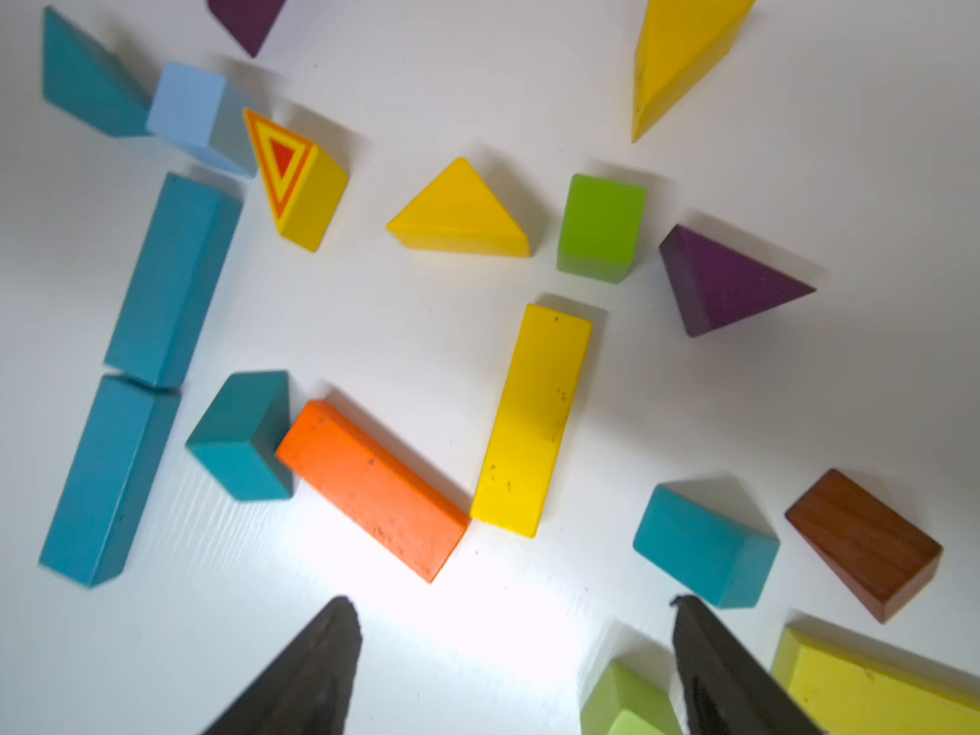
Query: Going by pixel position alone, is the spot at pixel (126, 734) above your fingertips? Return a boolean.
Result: False.
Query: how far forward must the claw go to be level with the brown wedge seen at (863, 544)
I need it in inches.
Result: Estimated 2.6 inches.
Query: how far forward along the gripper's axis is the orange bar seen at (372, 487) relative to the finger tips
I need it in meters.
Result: 0.091 meters or so.
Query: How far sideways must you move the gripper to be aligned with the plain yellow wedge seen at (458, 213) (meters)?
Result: Just about 0.022 meters left.
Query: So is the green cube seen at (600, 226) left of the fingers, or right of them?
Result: Pretty sure it's right.
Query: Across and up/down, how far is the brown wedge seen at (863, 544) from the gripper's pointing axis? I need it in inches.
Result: Move the gripper 5.6 inches right and 1.8 inches down.
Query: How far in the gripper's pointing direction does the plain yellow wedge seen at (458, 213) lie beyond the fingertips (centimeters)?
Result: Around 12.5 centimeters forward.
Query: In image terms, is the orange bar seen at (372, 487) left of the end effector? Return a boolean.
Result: True
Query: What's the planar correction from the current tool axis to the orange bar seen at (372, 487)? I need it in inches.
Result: Aligning the claw with the orange bar seen at (372, 487) in the gripper frame takes 2.5 inches left and 1.6 inches down.
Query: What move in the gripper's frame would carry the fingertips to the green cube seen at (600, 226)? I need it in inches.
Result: Using the gripper's own axes, the move from the fingertips to the green cube seen at (600, 226) is 1.4 inches right, 2.4 inches up and 4.7 inches forward.
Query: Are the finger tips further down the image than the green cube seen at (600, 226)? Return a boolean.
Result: True.
